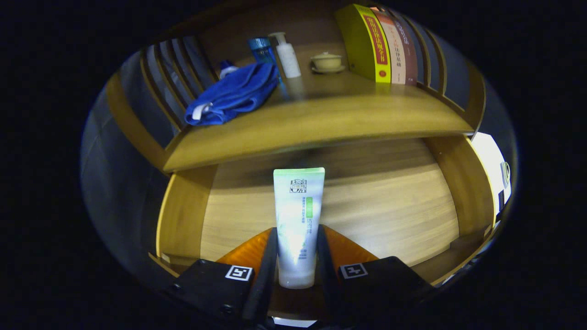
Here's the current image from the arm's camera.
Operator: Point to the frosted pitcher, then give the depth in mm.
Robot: Frosted pitcher not found.
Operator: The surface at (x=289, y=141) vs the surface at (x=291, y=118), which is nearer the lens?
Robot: The surface at (x=289, y=141).
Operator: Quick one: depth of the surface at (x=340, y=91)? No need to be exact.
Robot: 200 millimeters.
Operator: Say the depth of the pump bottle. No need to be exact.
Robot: 272 millimeters.
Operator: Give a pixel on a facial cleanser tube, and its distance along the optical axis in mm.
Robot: (x=298, y=215), 119 millimeters
